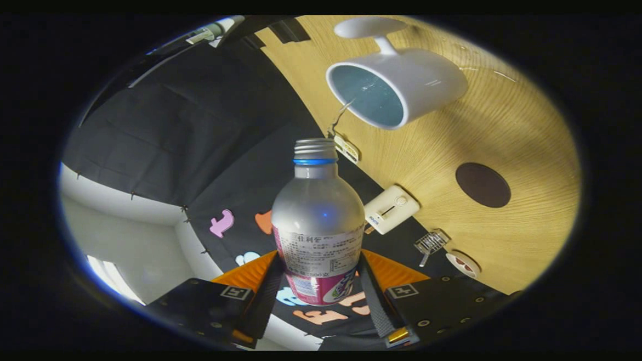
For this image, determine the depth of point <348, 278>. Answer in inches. 4.5 in
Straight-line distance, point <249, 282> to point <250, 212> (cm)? 86.3 cm
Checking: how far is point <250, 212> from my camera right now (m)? 0.874 m
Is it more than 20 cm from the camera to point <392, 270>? Nope
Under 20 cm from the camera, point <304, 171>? Yep
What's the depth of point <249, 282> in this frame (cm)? 8.3 cm
